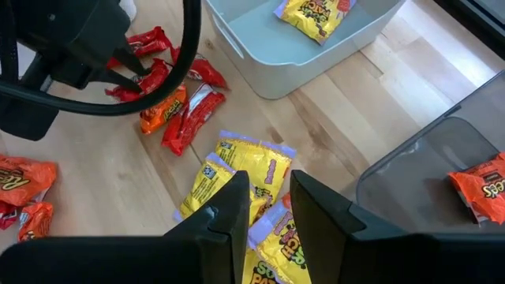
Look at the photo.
[request] When the yellow packet at column 316, row 16 is pulled away from the orange candy packet at column 35, row 217, which side of the yellow packet at column 316, row 16 goes first, left or right?
[reply] right
[request] Sorting the yellow packet at column 316, row 16 and the orange candy packet at column 35, row 217 by pixel x in descending order, which comes first, the yellow packet at column 316, row 16 or the orange candy packet at column 35, row 217?
[reply] the yellow packet
